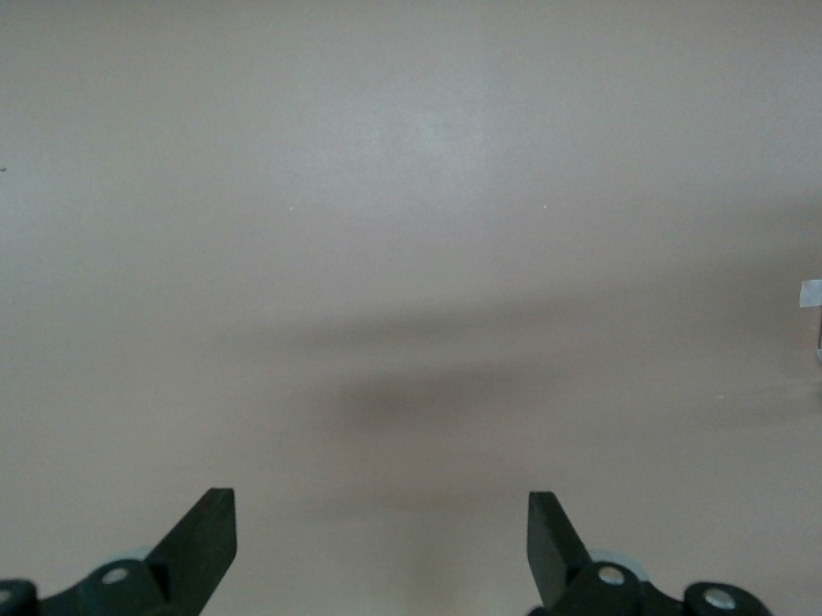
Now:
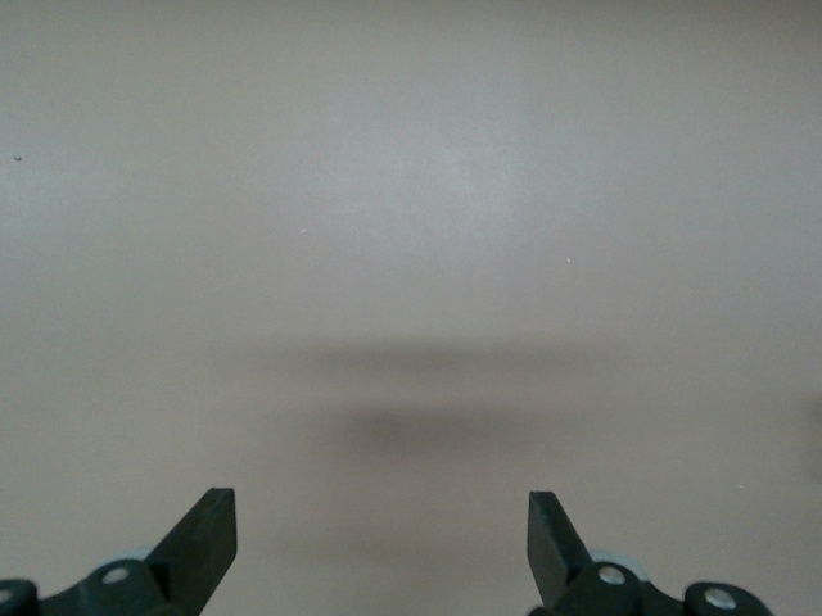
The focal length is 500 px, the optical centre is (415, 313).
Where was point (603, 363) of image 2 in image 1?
[586, 300]
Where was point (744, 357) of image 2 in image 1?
[714, 278]
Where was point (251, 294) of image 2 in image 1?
[249, 274]
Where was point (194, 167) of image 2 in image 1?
[178, 158]
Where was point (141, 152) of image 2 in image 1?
[124, 149]
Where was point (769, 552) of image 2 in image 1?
[750, 451]
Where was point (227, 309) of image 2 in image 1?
[229, 291]
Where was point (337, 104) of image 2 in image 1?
[308, 81]
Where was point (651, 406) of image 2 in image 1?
[634, 333]
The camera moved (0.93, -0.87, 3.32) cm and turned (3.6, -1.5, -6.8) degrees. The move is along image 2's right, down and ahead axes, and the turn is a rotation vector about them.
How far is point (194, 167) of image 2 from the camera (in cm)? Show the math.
Same point in image 1: (178, 158)
Lens distortion: small
With the camera's turn undone = (178, 158) rotated by (-3.6, 1.5, 6.8) degrees = (216, 168)
Disparity in x = 216 − 194 = 22 px
Pixels from centre = 216 − 415 = -199 px
Depth = (focal length × move right − pixels from centre × move ahead) ÷ disparity = (500 × 0.93 − (-199) × 3.32) ÷ 22 = (465 − (-660.68)) ÷ 22 = 1125.68 ÷ 22 = 51.2 cm
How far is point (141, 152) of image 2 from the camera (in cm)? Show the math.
Same point in image 1: (124, 149)
Lens distortion: small
With the camera's turn undone = (124, 149) rotated by (-3.6, 1.5, 6.8) degrees = (166, 154)
Disparity in x = 166 − 141 = 25 px
Pixels from centre = 166 − 415 = -249 px
Depth = (focal length × move right − pixels from centre × move ahead) ÷ disparity = (500 × 0.93 − (-249) × 3.32) ÷ 25 = (465 − (-826.68)) ÷ 25 = 1291.68 ÷ 25 = 51.7 cm
